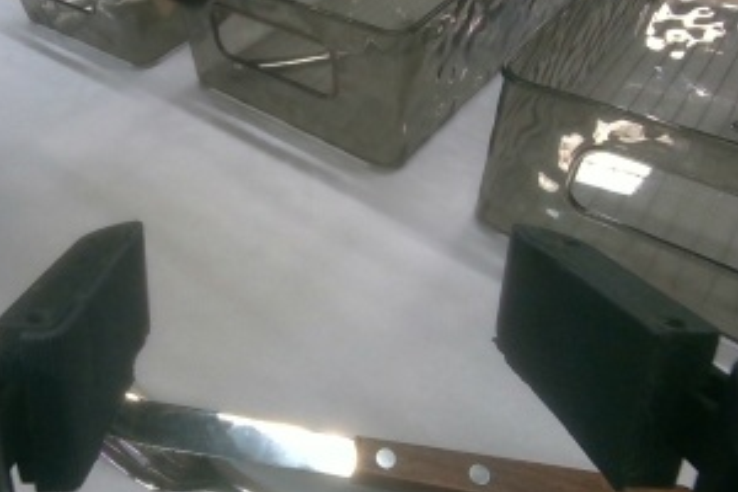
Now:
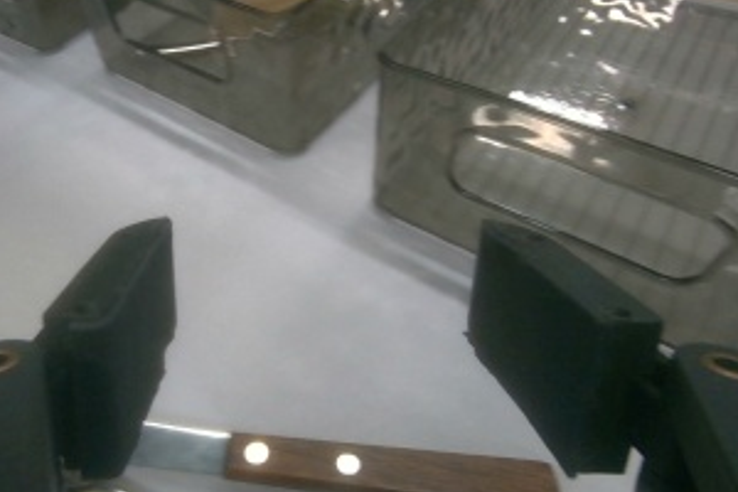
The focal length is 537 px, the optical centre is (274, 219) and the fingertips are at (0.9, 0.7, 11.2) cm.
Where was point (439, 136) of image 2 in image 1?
[559, 153]
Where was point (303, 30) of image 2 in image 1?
[416, 47]
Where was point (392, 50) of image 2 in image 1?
[516, 64]
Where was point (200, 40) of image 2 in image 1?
[297, 55]
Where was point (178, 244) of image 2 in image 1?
[276, 254]
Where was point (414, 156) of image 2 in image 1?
[530, 173]
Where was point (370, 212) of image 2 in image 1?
[473, 228]
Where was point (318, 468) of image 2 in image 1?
[448, 477]
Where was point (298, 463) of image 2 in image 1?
[428, 471]
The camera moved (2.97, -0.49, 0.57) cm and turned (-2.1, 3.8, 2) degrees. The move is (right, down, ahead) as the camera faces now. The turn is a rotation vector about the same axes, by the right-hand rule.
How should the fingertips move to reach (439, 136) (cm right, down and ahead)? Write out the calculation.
Same point in image 1: (559, 153)
Lens distortion: small
Without the rotation = (559, 153) rotated by (2.1, -3.8, -2) degrees = (514, 126)
Shift in x = 514 - 439 = 75 px
Pixels from centre = 514 - 274 = 240 px
Depth = (focal length * move right - pixels from centre * move ahead) / shift = (537 * 2.97 - 240 * 0.57) / 75 = (1594.89 - 136.8) / 75 = 1458.09 / 75 = 19.4 cm
Right of the camera = (x - centre x) * depth / focal length = (439 - 274) * 19.4 / 537 = 6.0 cm
Down from the camera = (y - centre y) * depth / focal length = (136 - 219) * 19.4 / 537 = -3.0 cm
From the fingertips = (right, down, depth) - fingertips = (6.0, -3.0, 19.4) - (0.9, 0.7, 11.2) = (5.1, -3.7, 8.2) cm
Between the fingers? no
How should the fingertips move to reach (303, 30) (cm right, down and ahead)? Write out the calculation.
Same point in image 1: (416, 47)
Lens distortion: small
Without the rotation = (416, 47) rotated by (2.1, -3.8, -2) degrees = (374, 24)
Shift in x = 374 - 303 = 71 px
Pixels from centre = 374 - 274 = 100 px
Depth = (focal length * move right - pixels from centre * move ahead) / shift = (537 * 2.97 - 100 * 0.57) / 71 = (1594.89 - 57) / 71 = 1537.89 / 71 = 21.7 cm
Right of the camera = (x - centre x) * depth / focal length = (303 - 274) * 21.7 / 537 = 1.2 cm
Down from the camera = (y - centre y) * depth / focal length = (30 - 219) * 21.7 / 537 = -7.6 cm
From the fingertips = (right, down, depth) - fingertips = (1.2, -7.6, 21.7) - (0.9, 0.7, 11.2) = (0.3, -8.3, 10.5) cm
Between the fingers? no
